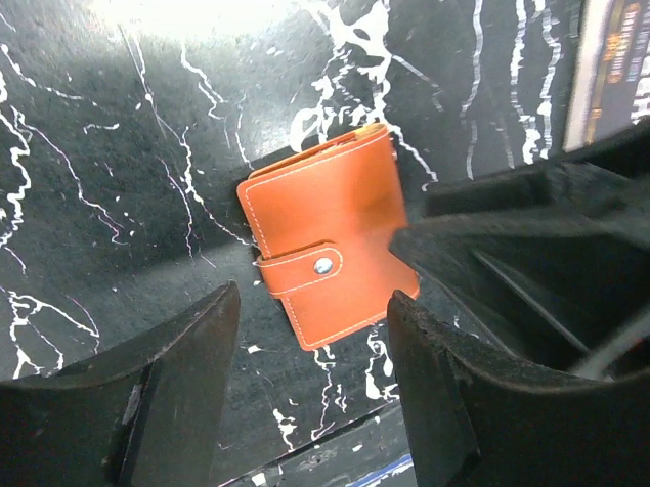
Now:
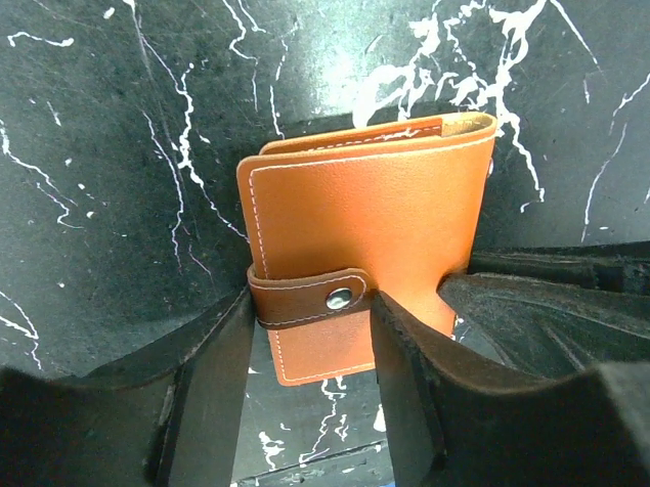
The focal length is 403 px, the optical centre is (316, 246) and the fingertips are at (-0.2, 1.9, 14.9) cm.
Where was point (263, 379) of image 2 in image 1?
[268, 355]
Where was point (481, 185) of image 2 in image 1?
[393, 166]
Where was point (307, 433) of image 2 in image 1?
[313, 406]
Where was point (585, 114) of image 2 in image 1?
[442, 118]
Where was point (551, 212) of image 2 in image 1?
[446, 187]
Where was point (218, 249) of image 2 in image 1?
[218, 246]
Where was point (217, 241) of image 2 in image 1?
[217, 241]
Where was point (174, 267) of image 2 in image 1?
[190, 265]
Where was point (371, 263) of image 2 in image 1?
[338, 236]
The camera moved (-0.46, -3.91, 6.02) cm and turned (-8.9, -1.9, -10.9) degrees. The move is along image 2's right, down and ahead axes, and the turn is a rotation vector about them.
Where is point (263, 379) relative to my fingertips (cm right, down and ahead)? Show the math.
In image 1: (268, 355)
Lens distortion: small
Without the rotation = (268, 355) rotated by (8.9, 1.9, 10.9) degrees = (269, 281)
Shift in y = 281 - 379 = -98 px
Pixels from centre = 281 - 246 = 35 px
Depth = (focal length * move down - pixels from centre * move ahead) / shift = (403 * (-3.91) - 35 * 6.02) / (-98) = (-1575.73 - 210.7) / (-98) = -1786.43 / (-98) = 18.2 cm
Right of the camera = (x - centre x) * depth / focal length = (263 - 316) * 18.2 / 403 = -2.4 cm
Down from the camera = (y - centre y) * depth / focal length = (379 - 246) * 18.2 / 403 = 6.0 cm
Offset = (right, down, depth) - fingertips = (-2.4, 6.0, 18.2) - (-0.2, 1.9, 14.9) = (-2.2, 4.1, 3.3) cm
Between the fingers? no
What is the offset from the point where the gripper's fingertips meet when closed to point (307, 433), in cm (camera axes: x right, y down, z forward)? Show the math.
In image 1: (313, 406)
Lens distortion: small
Without the rotation = (313, 406) rotated by (8.9, 1.9, 10.9) degrees = (303, 335)
Shift in y = 335 - 433 = -98 px
Pixels from centre = 335 - 246 = 89 px
Depth = (focal length * move down - pixels from centre * move ahead) / shift = (403 * (-3.91) - 89 * 6.02) / (-98) = (-1575.73 - 535.78) / (-98) = -2111.51 / (-98) = 21.5 cm
Right of the camera = (x - centre x) * depth / focal length = (307 - 316) * 21.5 / 403 = -0.5 cm
Down from the camera = (y - centre y) * depth / focal length = (433 - 246) * 21.5 / 403 = 10.0 cm
Offset = (right, down, depth) - fingertips = (-0.5, 10.0, 21.5) - (-0.2, 1.9, 14.9) = (-0.3, 8.1, 6.6) cm
Between the fingers? no
